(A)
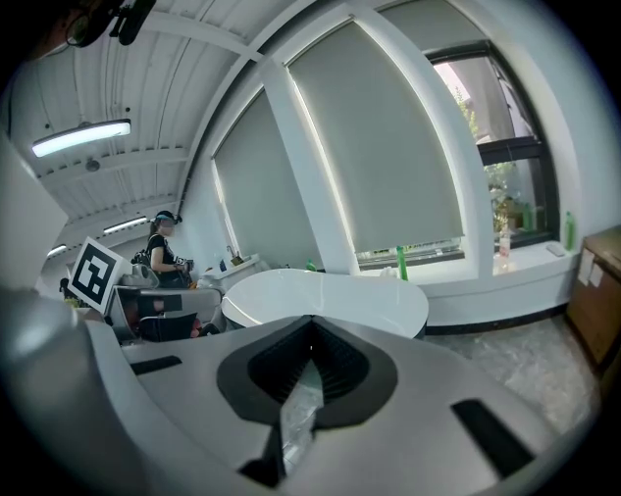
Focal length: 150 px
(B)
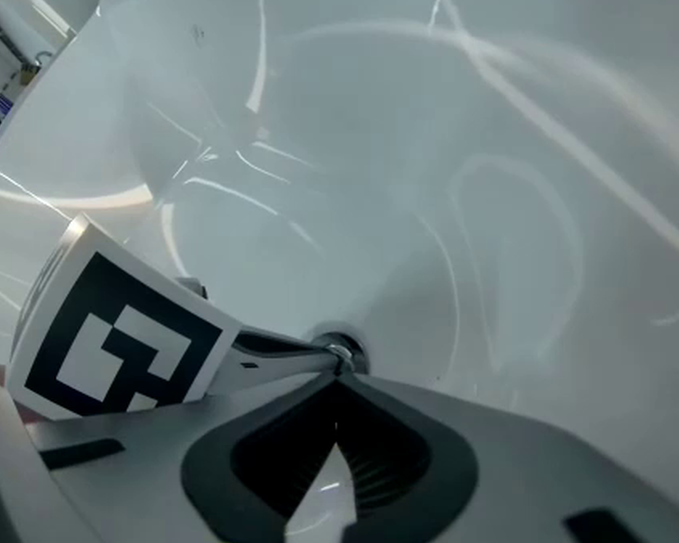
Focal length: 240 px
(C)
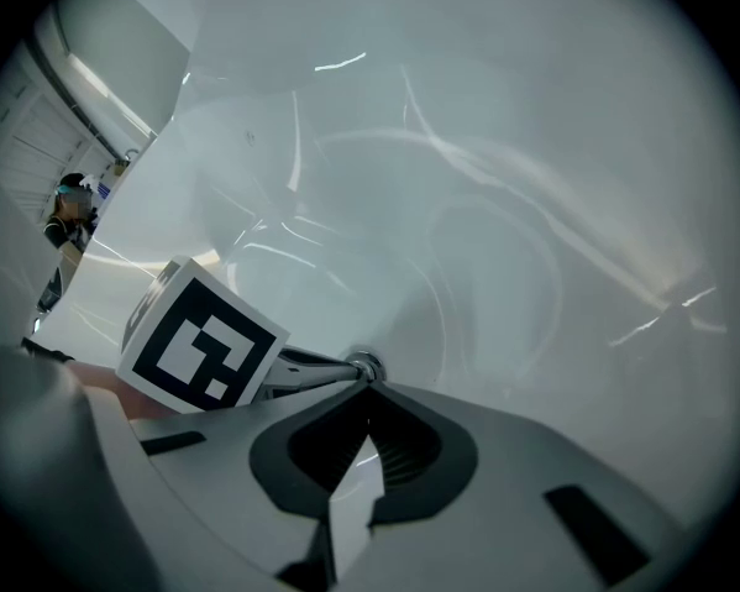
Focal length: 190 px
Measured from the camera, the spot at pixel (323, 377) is 15 centimetres away.
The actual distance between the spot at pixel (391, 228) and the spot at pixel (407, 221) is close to 2 centimetres.
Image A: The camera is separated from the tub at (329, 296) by 106 centimetres.
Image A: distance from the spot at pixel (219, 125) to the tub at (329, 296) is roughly 226 centimetres
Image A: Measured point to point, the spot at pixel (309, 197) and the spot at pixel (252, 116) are 123 centimetres apart.
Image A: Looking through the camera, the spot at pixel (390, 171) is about 80 centimetres away.
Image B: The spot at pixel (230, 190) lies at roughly 32 centimetres from the camera.
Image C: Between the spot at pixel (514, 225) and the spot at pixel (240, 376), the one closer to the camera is the spot at pixel (240, 376).
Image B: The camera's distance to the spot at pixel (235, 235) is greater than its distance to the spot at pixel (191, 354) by 23 centimetres.
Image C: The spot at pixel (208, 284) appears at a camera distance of 7 centimetres.
